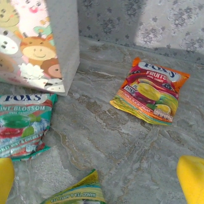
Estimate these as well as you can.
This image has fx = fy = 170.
(1) Please compare the spot at pixel (202,32) and the flat glossy teal candy packet at (17,125) and say which is nearer to the camera.
Solution: The flat glossy teal candy packet at (17,125)
(2) From this vantage point, how far off is the yellow-green candy packet at (78,193)?
Solution: ~0.250 m
(3) What margin of depth does the red-orange candy packet at (150,91) have over the spot at pixel (49,176)?
Solution: ~0.064 m
(4) Is it the spot at pixel (179,48) or the spot at pixel (45,65) that's closer to the camera?
Solution: The spot at pixel (45,65)
(5) Let me know the depth of the spot at pixel (62,179).
Solution: ~0.289 m
(6) Work out how far the spot at pixel (32,48) is from the camera's viewpoint.
Solution: ~0.269 m
(7) Depth reading at the spot at pixel (139,147)?
Solution: ~0.326 m
(8) Checking: how far is the red-orange candy packet at (150,91) from the spot at pixel (179,48)?
Solution: ~0.189 m
